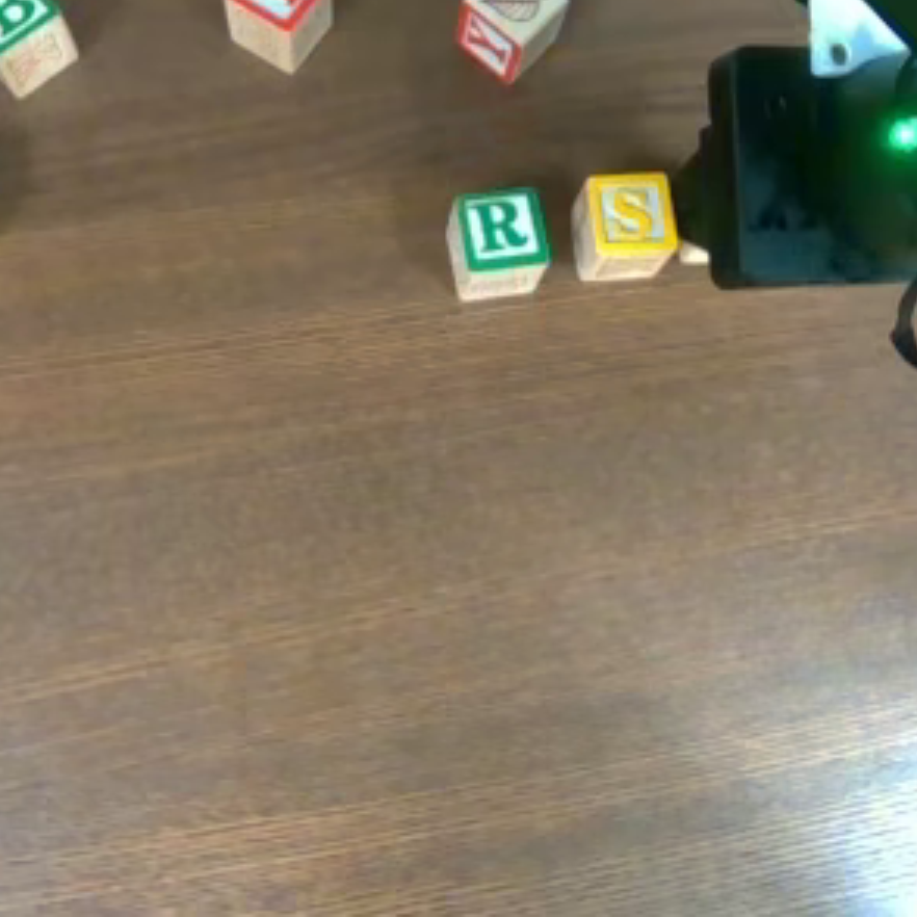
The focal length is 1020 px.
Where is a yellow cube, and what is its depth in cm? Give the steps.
Pixel: (622, 213)
Opposite edges: (621, 174), (628, 277)
Size in pixels = √((628 - 621)² + (277 - 174)²) = 103 px
Real size ≈ 3.7 cm
Depth = focal length × real size / size in pixels = 1020 × 3.7 / 103 = 36.6 cm
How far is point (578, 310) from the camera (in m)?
0.386
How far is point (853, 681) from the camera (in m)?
0.358
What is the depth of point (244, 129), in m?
0.393
